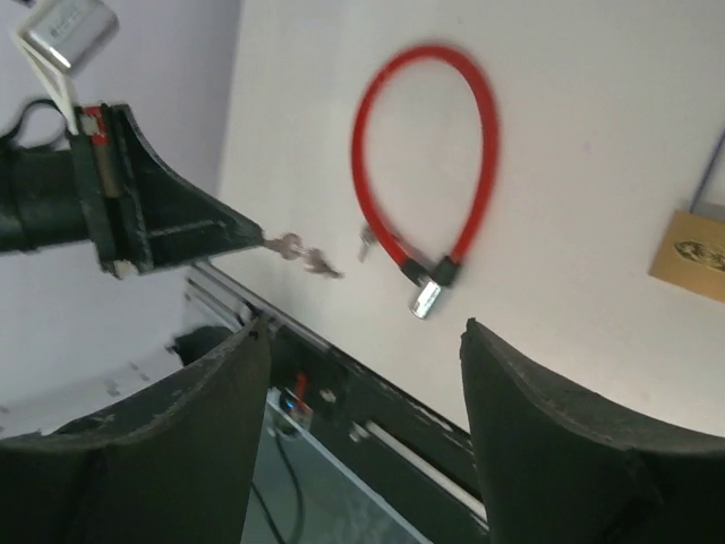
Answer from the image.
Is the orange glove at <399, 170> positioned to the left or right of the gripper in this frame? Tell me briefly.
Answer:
I can't spot any orange glove.
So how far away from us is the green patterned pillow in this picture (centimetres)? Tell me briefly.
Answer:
I can't spot any green patterned pillow.
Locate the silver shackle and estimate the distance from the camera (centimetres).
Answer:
<723, 139>, 29.6 centimeters
